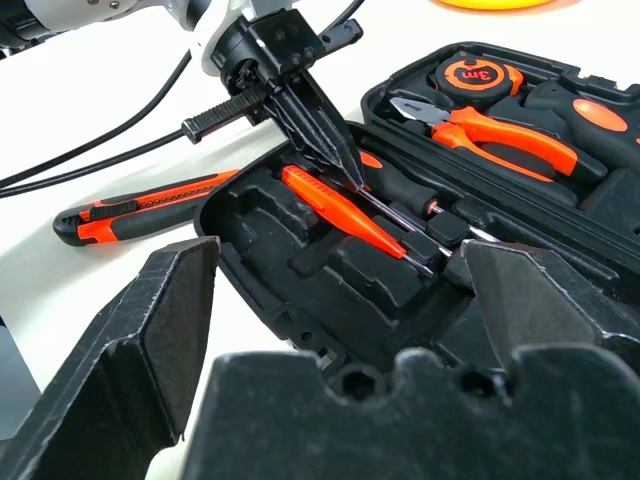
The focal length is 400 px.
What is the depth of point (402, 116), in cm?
28.5
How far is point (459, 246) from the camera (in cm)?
20.9
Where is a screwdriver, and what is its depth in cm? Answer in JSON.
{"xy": [325, 200], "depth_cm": 24.0}
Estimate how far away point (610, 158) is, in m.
0.228
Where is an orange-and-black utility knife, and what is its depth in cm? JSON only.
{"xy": [125, 217], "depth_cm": 26.9}
